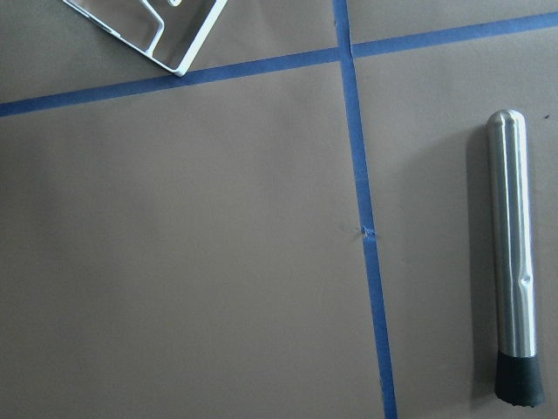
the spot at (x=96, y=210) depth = 0.317 m.
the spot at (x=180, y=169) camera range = 0.310 m.
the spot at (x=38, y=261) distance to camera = 0.324 m.
